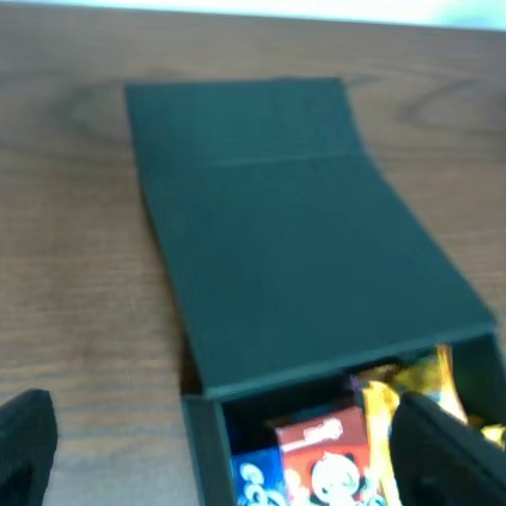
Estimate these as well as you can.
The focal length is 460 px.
Left/right offset of the small blue packet at <259, 472> with respect to the end effector?
I'd say 0.9 inches to the right.

Left/right offset of the lid at <318, 283> with respect to the end effector?
I'd say 2.5 inches to the right.

How far ahead of the fingertips, along the gripper's axis, is the lid at <318, 283>?
That'd be 7.2 inches.

